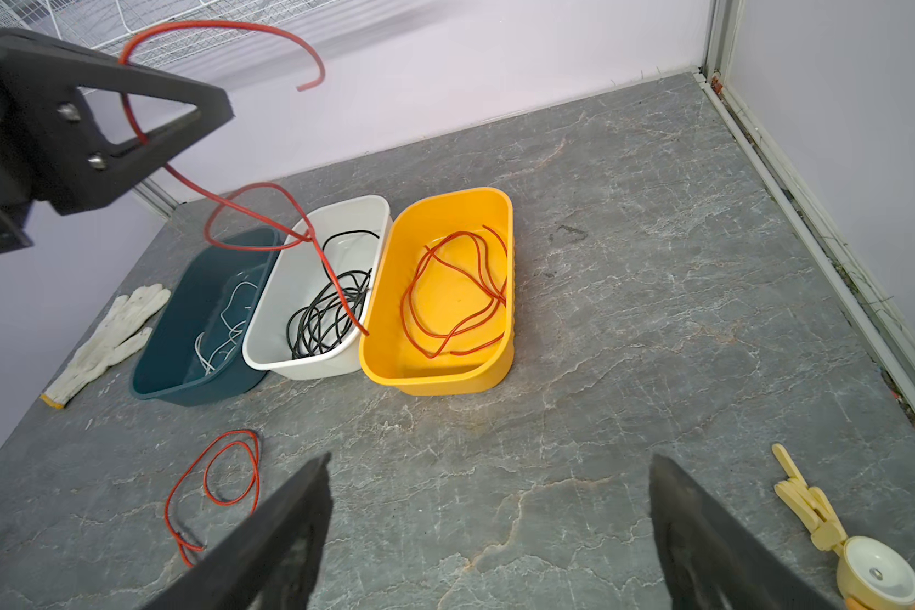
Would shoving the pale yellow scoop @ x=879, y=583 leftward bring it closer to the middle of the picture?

yes

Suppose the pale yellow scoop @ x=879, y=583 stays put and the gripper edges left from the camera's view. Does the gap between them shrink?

no

